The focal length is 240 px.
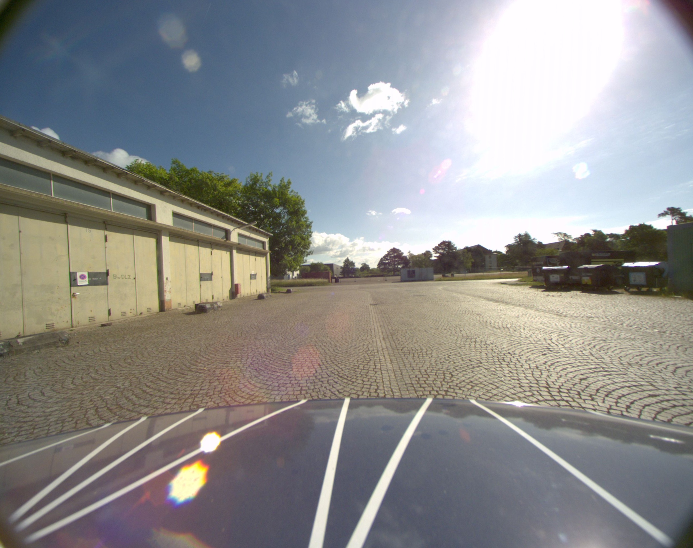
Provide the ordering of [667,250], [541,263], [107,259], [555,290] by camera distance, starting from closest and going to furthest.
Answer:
[107,259], [667,250], [555,290], [541,263]

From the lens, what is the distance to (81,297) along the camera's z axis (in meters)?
7.97

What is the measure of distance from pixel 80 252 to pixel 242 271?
10473 mm

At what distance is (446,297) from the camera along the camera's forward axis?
1511cm

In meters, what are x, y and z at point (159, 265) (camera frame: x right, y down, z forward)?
(-8.49, -0.52, 10.98)

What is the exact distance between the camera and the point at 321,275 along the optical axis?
52287mm

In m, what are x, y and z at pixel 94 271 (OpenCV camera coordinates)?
(-8.71, -0.18, 8.37)

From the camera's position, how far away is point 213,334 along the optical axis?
723cm

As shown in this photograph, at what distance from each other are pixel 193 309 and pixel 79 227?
585 cm

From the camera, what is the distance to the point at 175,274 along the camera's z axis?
469 inches

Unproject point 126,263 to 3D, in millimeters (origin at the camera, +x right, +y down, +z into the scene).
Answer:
(-8634, -494, 9493)

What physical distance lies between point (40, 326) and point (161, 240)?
511 cm

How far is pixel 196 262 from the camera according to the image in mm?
13440

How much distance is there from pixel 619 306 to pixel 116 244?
19.3 meters

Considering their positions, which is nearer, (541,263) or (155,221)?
(155,221)

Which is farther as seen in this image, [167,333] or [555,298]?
[555,298]

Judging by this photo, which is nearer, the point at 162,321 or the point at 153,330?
the point at 153,330

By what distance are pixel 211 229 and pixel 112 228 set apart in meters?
5.89

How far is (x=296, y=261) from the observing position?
87.9 feet

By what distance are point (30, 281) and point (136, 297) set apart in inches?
124

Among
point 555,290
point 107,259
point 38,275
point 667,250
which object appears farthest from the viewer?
point 555,290

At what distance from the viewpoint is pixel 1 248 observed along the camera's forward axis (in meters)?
6.26

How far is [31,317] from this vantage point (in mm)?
6756
